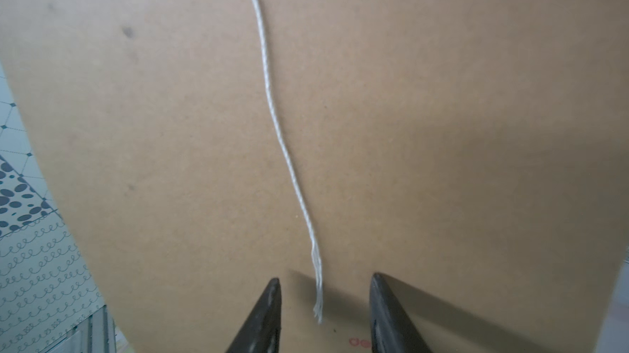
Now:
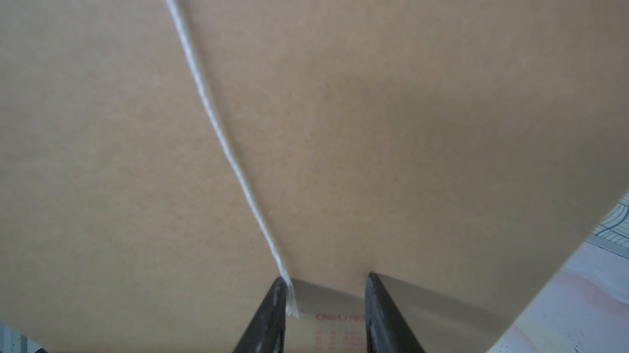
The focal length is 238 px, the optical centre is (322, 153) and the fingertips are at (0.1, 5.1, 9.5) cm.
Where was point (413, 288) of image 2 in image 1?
[426, 297]
